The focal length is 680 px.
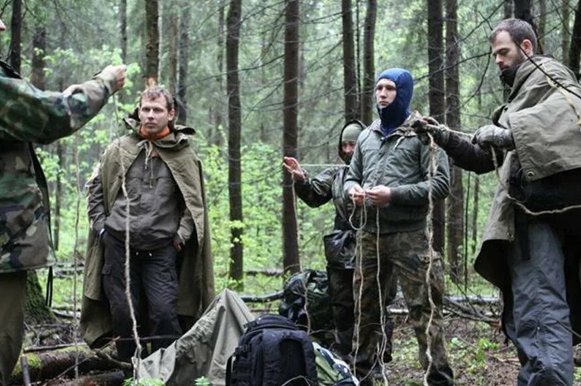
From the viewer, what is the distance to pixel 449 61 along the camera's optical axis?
10.9 metres

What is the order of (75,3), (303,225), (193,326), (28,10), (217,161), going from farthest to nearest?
1. (303,225)
2. (217,161)
3. (75,3)
4. (28,10)
5. (193,326)

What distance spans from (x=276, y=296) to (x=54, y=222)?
1587 centimetres

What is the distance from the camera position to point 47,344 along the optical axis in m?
6.11

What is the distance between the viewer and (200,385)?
399cm

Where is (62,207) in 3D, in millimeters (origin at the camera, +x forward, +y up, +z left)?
(27607, -613, 9444)

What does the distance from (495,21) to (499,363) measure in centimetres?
1214

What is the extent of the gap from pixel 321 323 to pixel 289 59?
275 inches

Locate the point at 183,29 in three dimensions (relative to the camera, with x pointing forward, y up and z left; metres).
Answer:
(21.05, 5.06, 3.33)

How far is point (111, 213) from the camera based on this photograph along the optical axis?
5356 mm

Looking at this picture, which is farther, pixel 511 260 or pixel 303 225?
pixel 303 225

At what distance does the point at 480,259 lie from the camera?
410 cm

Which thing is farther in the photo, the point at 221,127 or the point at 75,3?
the point at 221,127

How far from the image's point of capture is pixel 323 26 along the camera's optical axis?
25.9m

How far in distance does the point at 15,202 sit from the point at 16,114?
1.47 ft

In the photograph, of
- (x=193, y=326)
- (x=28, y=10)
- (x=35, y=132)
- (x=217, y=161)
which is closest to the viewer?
(x=35, y=132)

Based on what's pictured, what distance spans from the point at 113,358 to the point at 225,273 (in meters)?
10.7

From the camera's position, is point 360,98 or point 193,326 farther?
point 360,98

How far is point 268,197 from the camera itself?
19.5 meters

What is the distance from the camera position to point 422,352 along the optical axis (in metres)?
4.99

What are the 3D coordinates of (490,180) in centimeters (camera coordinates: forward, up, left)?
(2157, 39, -617)

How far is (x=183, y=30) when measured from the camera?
21.2 metres

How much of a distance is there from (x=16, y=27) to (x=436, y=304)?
6132 millimetres
